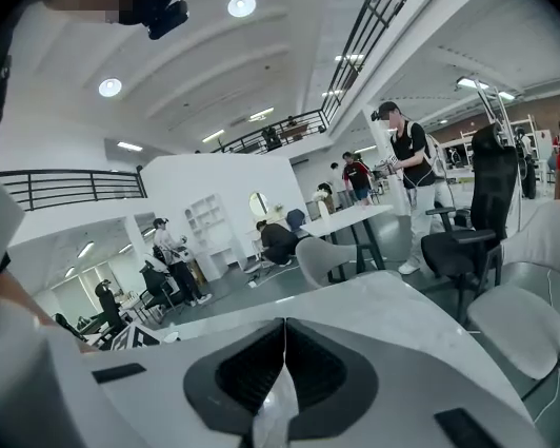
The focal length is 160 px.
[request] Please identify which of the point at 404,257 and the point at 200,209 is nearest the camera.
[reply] The point at 404,257
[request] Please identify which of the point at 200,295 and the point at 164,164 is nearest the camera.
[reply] The point at 200,295
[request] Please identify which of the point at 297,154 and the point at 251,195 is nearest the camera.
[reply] The point at 251,195
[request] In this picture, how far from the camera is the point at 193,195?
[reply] About 3.73 metres
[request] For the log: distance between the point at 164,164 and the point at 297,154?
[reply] About 3.86 metres
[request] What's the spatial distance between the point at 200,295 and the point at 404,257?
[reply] About 3.38 metres
